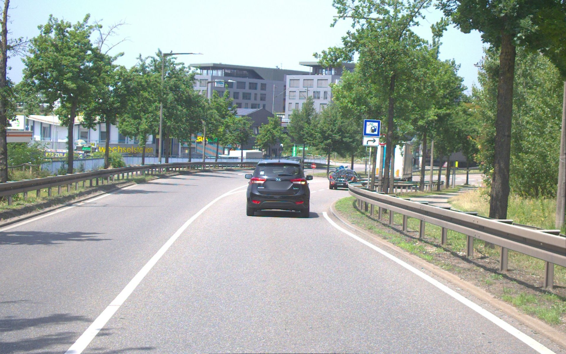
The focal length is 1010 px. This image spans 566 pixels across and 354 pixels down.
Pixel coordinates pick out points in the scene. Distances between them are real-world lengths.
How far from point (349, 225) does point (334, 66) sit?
537 centimetres

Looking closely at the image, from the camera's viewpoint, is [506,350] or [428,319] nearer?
[506,350]

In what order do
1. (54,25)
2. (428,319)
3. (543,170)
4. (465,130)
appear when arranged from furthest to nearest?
1. (465,130)
2. (54,25)
3. (543,170)
4. (428,319)

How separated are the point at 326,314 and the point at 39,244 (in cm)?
861

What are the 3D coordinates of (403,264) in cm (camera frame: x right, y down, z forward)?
(183, 136, 1515)

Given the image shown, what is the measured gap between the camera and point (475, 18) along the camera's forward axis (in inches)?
608

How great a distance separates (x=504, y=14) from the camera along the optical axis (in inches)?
635

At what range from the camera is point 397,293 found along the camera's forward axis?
39.1 feet

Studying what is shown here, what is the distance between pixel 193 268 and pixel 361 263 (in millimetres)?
2676

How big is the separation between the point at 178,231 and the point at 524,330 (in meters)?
12.3

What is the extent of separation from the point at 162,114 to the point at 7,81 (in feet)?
120

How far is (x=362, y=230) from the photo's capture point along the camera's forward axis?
22.7 meters

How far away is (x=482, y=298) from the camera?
37.5 ft

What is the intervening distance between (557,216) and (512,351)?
19267mm

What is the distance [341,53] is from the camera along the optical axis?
27691mm

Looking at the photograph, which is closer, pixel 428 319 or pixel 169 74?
pixel 428 319

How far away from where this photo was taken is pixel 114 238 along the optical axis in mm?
18831

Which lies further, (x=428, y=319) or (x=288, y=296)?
(x=288, y=296)

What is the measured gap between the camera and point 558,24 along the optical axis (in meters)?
16.2

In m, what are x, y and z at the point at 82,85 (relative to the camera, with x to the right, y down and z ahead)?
(-7.38, -3.25, 37.58)

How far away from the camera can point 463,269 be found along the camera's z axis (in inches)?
549

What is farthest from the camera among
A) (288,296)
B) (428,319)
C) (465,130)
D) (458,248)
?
(465,130)

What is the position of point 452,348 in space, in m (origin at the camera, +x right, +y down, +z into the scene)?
(1.42, 1.44, 8.37)
